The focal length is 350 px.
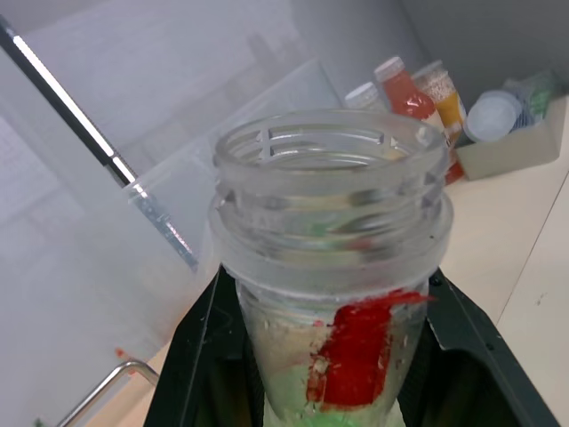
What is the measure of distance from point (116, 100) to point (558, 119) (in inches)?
27.08

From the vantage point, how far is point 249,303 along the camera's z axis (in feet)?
0.201

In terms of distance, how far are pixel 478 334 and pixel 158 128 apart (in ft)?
2.273

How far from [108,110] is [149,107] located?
0.268 ft

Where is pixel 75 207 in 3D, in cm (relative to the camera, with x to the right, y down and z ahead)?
(-32.2, -0.8, 54.1)

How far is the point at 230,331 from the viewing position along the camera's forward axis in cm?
6.1

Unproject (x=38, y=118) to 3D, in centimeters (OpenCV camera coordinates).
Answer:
(-36.9, -14.1, 52.6)

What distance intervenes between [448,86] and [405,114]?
4.18 inches

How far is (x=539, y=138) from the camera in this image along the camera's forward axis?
0.411 metres

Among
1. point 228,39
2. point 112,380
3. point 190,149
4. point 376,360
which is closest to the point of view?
point 376,360

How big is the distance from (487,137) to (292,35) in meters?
0.574

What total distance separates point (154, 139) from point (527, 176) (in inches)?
23.56

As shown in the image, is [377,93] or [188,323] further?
[377,93]

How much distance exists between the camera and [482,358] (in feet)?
0.188

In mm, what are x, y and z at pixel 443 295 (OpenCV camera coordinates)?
(31, 16, 68)

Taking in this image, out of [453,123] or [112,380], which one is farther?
[453,123]

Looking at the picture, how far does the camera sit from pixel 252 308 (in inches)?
2.39

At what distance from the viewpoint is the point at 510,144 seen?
1.399 feet

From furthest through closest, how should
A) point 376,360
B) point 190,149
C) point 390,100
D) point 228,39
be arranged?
point 228,39
point 390,100
point 190,149
point 376,360

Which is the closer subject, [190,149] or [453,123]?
[190,149]

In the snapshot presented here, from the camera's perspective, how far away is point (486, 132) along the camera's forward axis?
423 mm

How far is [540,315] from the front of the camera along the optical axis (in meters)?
0.268

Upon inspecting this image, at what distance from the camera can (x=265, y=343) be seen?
0.198ft
